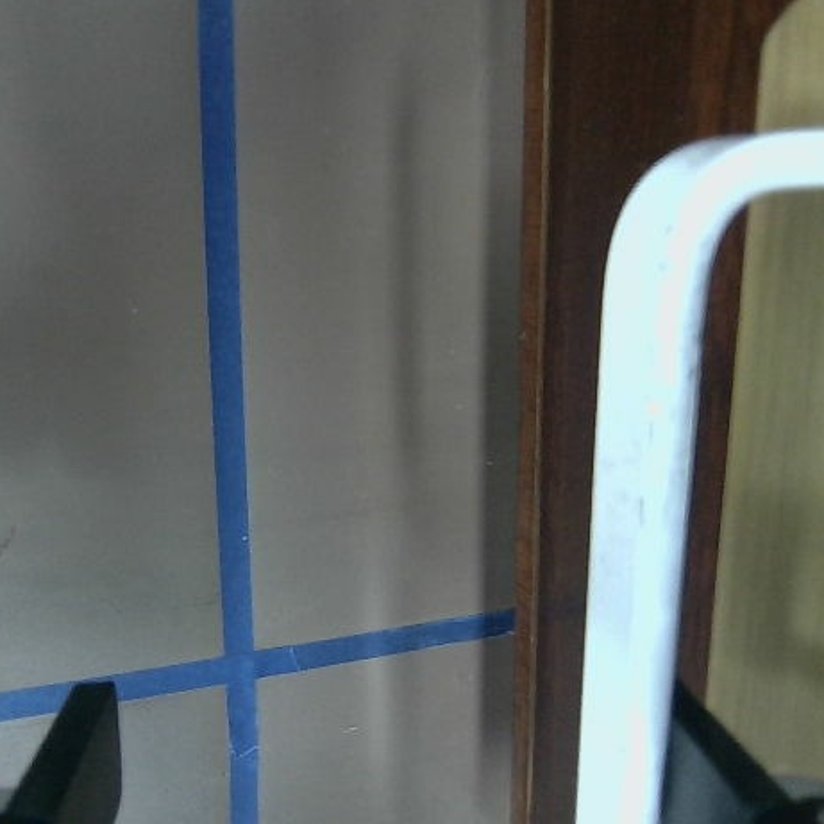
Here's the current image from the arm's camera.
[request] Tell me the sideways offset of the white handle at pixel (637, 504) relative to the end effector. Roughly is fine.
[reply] right: 4cm
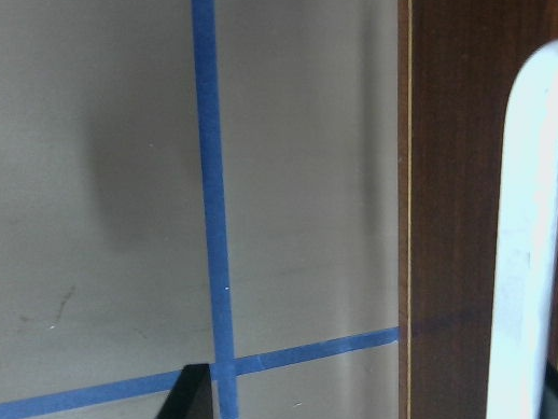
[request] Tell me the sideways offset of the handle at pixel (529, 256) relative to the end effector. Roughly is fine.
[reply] right: 4cm
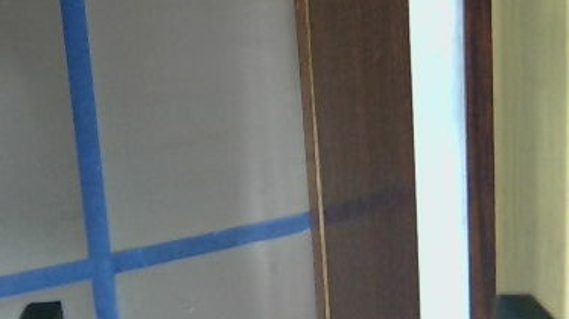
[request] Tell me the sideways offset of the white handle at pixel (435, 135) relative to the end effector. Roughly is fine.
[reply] right: 4cm
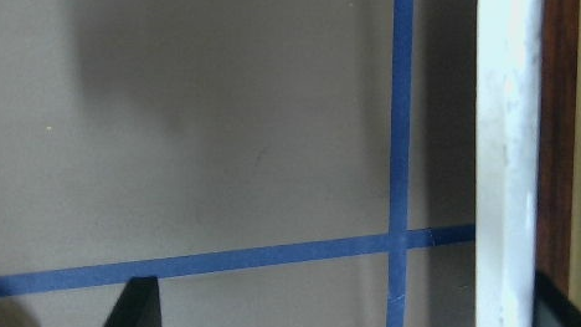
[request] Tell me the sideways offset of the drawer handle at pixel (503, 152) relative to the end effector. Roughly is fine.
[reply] right: 4cm
